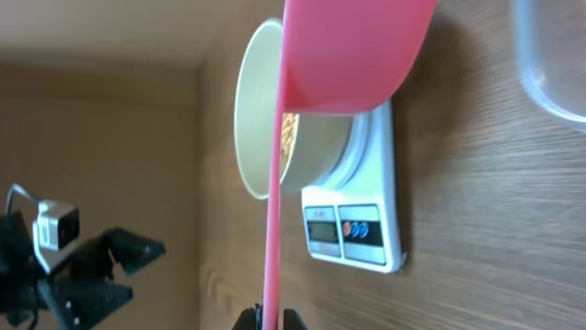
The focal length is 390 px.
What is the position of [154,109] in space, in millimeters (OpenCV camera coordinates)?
(-402, -160, 1120)

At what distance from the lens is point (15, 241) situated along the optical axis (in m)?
0.44

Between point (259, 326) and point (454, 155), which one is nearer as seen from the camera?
point (259, 326)

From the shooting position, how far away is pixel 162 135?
1123 mm

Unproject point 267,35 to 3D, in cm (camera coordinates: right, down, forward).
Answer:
(-2.5, -12.5, 38.5)

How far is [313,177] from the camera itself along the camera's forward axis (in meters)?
0.36

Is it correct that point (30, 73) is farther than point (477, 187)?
Yes

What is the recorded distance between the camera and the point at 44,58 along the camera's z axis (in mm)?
1016

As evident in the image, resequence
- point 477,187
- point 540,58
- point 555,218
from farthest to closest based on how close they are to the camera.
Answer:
point 477,187 → point 555,218 → point 540,58

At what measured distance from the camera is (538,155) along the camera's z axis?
24.4 centimetres

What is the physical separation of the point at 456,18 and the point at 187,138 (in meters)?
0.95

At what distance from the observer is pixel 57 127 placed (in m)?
1.01

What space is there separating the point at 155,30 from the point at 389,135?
2.487 ft

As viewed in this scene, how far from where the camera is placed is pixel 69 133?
1.02 meters

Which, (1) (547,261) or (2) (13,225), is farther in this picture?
(2) (13,225)

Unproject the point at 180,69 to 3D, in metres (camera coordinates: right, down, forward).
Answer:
(-0.333, -0.281, 1.154)

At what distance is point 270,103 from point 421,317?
0.27 m

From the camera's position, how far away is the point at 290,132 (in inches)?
16.73

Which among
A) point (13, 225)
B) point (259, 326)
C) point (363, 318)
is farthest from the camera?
point (13, 225)

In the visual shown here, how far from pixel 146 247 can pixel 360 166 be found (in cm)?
29.3

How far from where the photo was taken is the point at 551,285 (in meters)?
0.23

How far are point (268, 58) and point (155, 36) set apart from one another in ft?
2.10

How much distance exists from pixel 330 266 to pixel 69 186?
2.789ft
